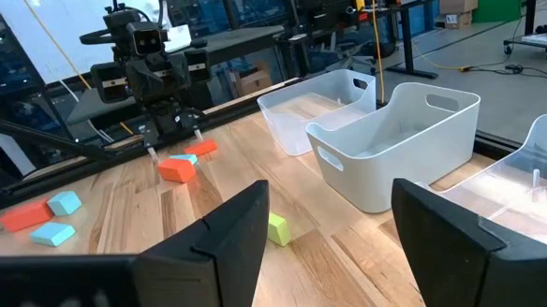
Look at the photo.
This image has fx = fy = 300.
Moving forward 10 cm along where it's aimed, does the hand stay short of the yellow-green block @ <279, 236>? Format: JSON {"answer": true}
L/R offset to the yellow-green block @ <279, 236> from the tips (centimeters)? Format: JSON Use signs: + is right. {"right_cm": -4.0}
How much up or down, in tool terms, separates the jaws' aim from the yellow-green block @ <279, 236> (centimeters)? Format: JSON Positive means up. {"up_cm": -16.1}
